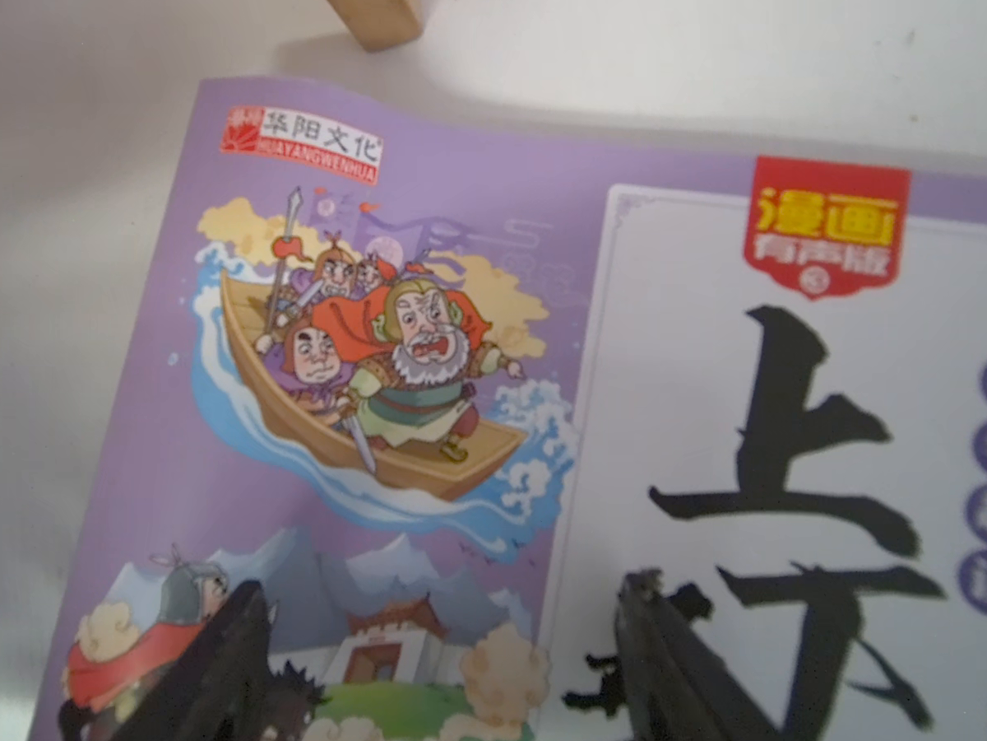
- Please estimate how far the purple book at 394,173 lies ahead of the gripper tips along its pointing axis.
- Around 4.9 centimeters
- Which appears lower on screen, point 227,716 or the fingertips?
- Point 227,716
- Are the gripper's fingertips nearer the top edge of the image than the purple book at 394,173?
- No
